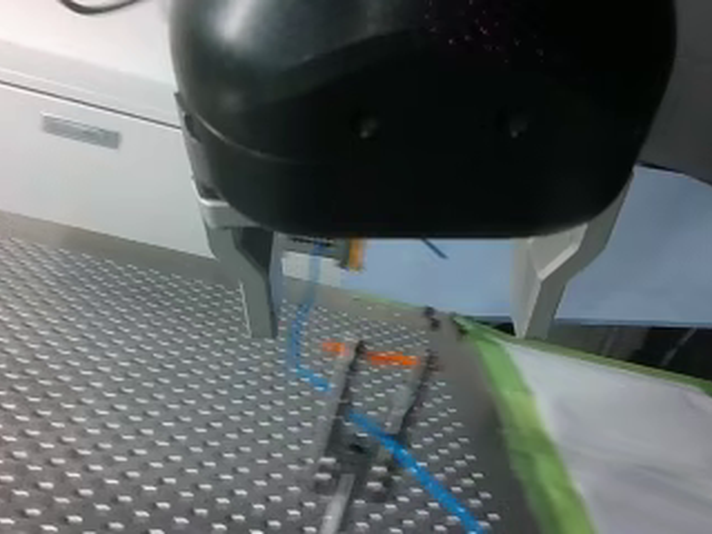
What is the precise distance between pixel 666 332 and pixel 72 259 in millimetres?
1028

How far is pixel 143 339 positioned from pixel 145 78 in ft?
2.743

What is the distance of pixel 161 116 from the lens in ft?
3.525

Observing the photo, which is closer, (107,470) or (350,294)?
(107,470)

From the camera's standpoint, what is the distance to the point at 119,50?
3.948 ft

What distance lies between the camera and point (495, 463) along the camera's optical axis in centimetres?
48.2

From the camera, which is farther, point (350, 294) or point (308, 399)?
point (350, 294)

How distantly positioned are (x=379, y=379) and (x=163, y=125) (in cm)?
69.2

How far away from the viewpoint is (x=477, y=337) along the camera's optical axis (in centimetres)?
69.5

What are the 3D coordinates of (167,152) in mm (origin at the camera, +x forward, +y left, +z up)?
(1093, 303, 184)

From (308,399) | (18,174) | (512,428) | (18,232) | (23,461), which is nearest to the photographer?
(23,461)

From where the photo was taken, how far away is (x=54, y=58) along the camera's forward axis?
3.849 feet

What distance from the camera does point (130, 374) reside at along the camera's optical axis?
46.1cm

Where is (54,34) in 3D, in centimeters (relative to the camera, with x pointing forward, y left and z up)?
(118.8, 52.5, 40.4)

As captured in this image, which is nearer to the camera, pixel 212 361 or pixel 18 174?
pixel 212 361

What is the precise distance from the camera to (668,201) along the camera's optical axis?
1.057 meters

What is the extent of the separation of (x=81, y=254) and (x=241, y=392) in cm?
24.1

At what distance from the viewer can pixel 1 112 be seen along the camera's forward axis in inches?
41.57

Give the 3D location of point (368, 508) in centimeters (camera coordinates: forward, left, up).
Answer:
(39.7, -0.7, -14.3)

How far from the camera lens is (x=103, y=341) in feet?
1.601

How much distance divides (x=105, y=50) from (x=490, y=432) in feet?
3.319

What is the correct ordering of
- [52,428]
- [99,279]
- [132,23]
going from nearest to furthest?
[52,428]
[99,279]
[132,23]

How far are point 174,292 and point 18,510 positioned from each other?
28.7 cm
